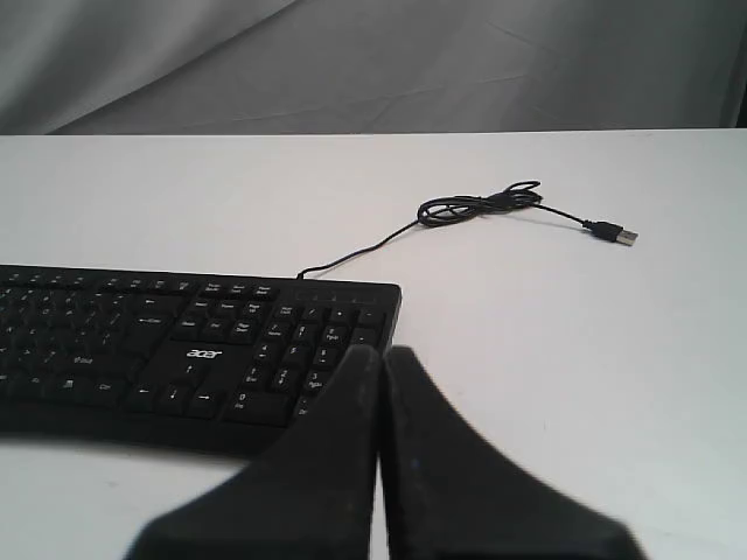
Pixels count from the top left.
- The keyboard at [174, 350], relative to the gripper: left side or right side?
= left
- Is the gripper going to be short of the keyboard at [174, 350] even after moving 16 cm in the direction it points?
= yes
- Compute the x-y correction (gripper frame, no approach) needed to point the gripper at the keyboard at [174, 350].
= left 12.6 cm, down 11.3 cm
